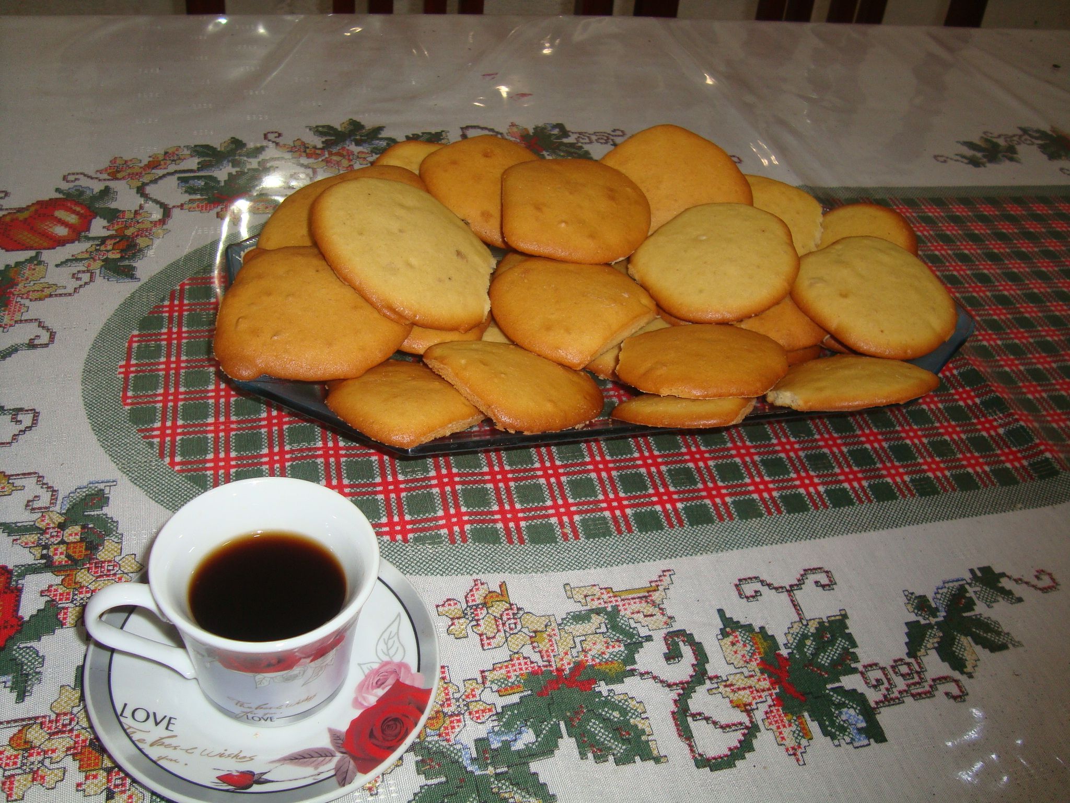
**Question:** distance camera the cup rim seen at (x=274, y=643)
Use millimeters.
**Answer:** About 290 millimeters

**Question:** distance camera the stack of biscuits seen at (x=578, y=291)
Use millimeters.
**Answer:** About 440 millimeters

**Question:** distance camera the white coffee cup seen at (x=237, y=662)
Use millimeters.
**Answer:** About 295 millimeters

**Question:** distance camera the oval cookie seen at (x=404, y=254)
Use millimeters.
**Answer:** About 426 millimeters

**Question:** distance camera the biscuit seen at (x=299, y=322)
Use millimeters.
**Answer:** About 402 millimeters

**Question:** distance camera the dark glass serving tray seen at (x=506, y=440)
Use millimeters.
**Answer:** About 388 millimeters

